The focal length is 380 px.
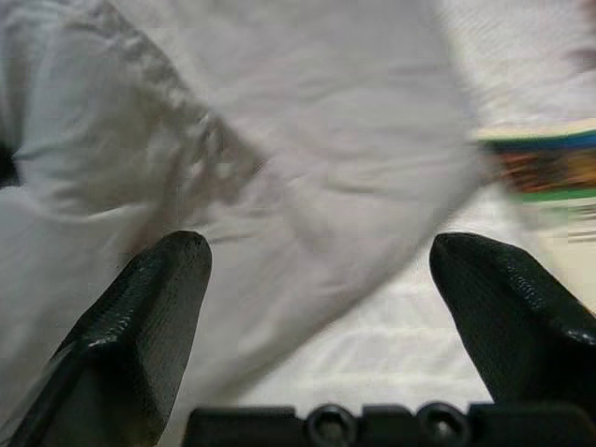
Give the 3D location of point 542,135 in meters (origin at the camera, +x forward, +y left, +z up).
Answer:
(0.402, -0.263, 0.095)

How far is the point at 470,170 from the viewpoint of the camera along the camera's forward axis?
366mm

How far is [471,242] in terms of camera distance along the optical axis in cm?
8.8

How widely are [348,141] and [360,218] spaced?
112mm

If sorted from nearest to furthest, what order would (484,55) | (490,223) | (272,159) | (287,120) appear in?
1. (490,223)
2. (272,159)
3. (287,120)
4. (484,55)

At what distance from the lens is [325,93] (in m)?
0.484

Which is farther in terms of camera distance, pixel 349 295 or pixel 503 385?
pixel 349 295

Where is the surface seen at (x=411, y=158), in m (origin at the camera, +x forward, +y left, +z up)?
(0.380, -0.115, 0.065)

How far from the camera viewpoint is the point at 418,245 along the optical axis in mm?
316

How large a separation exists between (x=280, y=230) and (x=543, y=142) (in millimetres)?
294

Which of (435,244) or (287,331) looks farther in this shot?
(287,331)

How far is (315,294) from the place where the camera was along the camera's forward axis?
0.947 feet

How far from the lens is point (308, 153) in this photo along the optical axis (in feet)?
1.306

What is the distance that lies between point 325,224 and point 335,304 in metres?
0.071

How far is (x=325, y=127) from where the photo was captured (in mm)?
430

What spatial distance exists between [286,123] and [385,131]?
0.116 m

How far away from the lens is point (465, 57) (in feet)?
1.782

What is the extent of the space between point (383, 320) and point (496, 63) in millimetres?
439

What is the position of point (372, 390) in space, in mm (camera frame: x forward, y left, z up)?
(266, -53, -118)

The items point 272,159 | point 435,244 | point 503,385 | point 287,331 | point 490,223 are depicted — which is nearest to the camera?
point 503,385

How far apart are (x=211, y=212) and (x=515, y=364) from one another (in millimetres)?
282

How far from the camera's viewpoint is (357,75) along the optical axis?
0.507 m

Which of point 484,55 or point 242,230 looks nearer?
point 242,230
